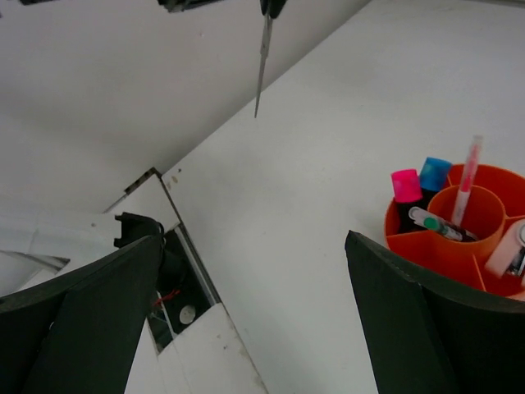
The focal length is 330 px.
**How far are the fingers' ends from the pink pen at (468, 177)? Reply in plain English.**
Straight-line range from the fingertips to the pink pen at (468, 177): 240 millimetres.

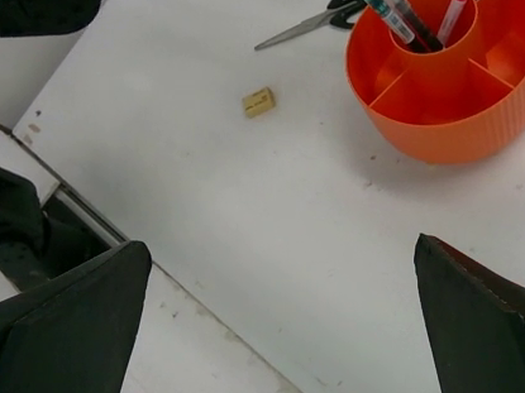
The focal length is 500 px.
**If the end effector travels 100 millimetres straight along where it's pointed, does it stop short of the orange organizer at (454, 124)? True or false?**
true

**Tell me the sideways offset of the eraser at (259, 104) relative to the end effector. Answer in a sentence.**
The left/right gap between the gripper fingers and the eraser at (259, 104) measures 34 millimetres left.

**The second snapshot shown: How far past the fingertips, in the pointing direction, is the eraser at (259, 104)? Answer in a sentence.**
Depth-wise, along the approach, the eraser at (259, 104) lies in front of the fingers by 332 millimetres.

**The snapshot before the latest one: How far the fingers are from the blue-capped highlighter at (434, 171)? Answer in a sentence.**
The distance from the fingertips to the blue-capped highlighter at (434, 171) is 270 millimetres.

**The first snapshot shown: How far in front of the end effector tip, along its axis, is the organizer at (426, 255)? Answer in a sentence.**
In the gripper's forward direction, the gap from the tips to the organizer at (426, 255) measures 91 millimetres.

